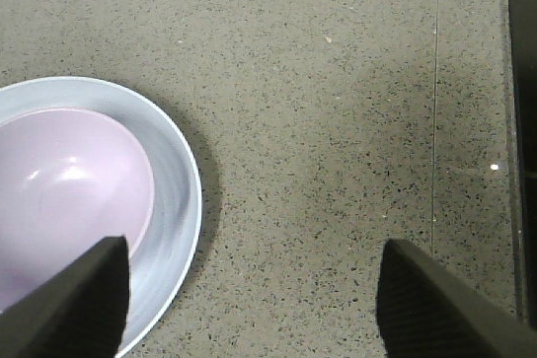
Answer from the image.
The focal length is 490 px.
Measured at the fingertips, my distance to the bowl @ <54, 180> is 27 centimeters.
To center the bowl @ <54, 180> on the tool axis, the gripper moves 14 centimeters left and 7 centimeters down.
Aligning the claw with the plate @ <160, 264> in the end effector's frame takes 6 centimeters left and 12 centimeters down.
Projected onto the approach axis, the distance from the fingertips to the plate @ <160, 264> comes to 17 centimeters.
